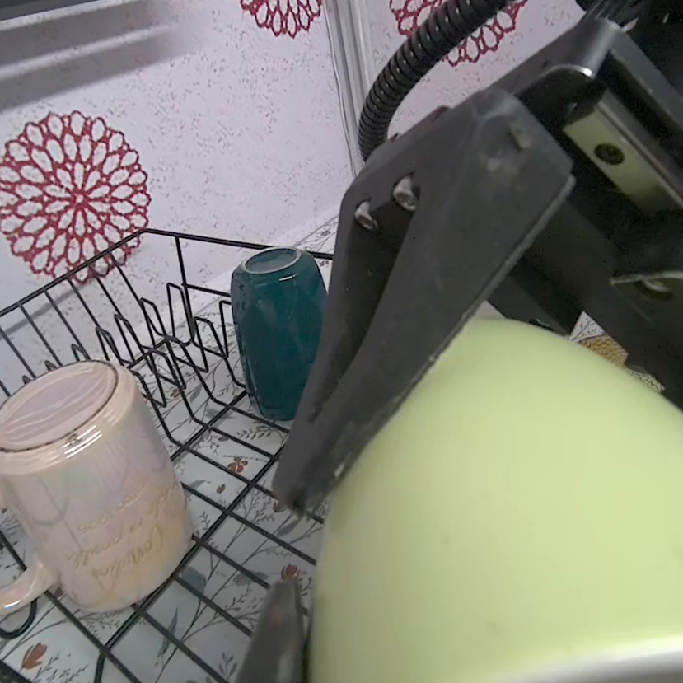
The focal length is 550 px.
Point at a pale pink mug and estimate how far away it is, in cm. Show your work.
Location: (84, 484)
Opposite edges: (4, 403), (88, 612)
Size in pixels = √((88 − 4)² + (612 − 403)²) = 225 px
Real size ≈ 12.8 cm
Distance from the camera = focal length × real size / size in pixels = 550 × 12.8 / 225 = 31.3 cm
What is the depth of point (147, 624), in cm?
34.9
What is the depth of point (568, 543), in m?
0.061
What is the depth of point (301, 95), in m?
0.815
